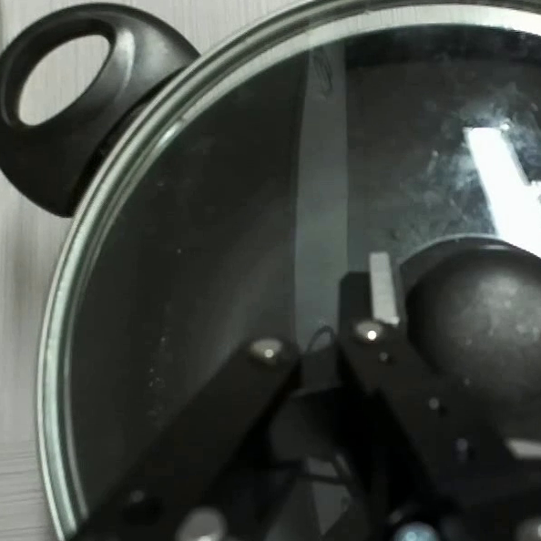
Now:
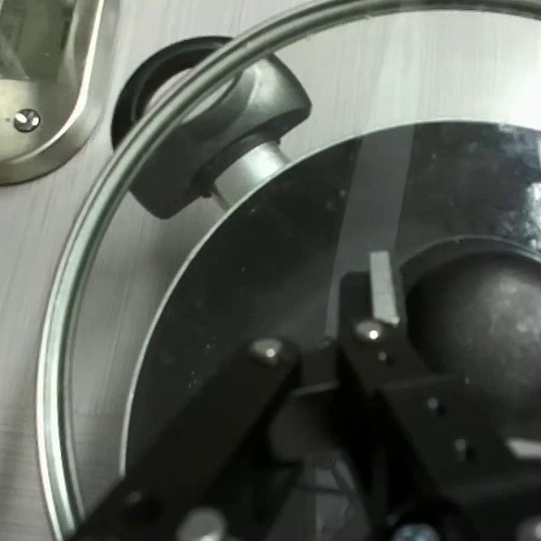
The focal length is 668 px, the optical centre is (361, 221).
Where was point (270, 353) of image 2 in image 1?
on the gripper
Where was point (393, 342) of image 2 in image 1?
on the gripper
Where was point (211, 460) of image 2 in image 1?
on the gripper
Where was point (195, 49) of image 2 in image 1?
[58, 22]
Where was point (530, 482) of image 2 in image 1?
on the gripper
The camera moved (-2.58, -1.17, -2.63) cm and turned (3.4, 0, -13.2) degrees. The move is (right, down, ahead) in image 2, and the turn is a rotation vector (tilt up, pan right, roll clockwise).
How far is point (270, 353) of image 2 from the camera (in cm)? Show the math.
In image 1: it moves with the camera, so can't triangulate
Depth by eye ≈ 11.4 cm
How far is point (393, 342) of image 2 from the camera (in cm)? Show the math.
In image 1: it moves with the camera, so can't triangulate
Depth by eye ≈ 12.2 cm
